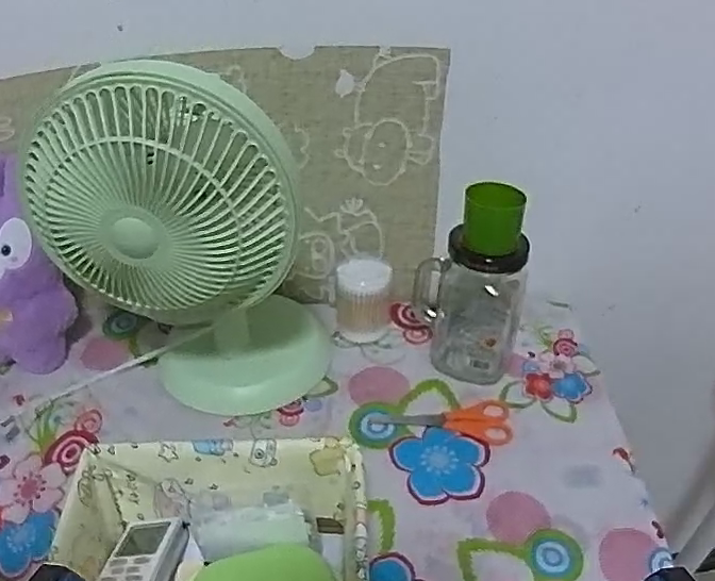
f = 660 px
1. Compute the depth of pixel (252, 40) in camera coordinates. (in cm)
56.8 centimeters
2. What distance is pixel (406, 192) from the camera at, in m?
0.664 meters
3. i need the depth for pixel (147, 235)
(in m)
0.426 meters
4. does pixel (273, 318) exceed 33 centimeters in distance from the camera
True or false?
true
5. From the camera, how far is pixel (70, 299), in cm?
62.7 centimeters
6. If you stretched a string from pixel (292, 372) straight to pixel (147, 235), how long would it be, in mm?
228 millimeters
